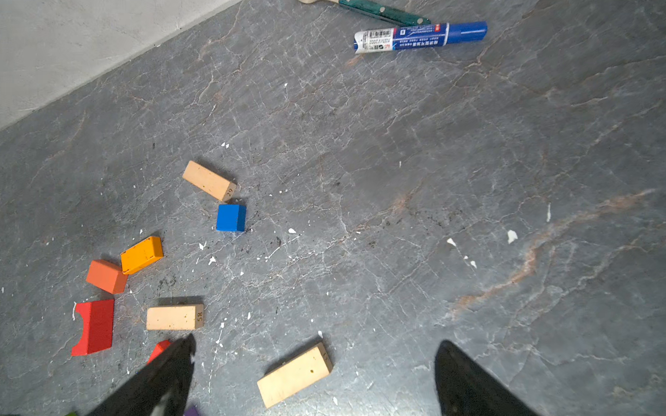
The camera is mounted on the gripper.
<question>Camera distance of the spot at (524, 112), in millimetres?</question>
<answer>About 243 millimetres from the camera.</answer>
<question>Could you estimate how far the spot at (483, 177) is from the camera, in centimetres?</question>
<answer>The depth is 24.1 centimetres.</answer>
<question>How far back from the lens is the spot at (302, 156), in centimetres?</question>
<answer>The camera is 29.2 centimetres from the spot at (302, 156).</answer>
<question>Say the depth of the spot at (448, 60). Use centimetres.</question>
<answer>The depth is 27.0 centimetres.</answer>
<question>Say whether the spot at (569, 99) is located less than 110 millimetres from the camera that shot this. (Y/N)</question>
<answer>N</answer>
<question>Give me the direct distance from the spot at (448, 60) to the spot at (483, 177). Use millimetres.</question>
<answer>Roughly 123 millimetres.</answer>
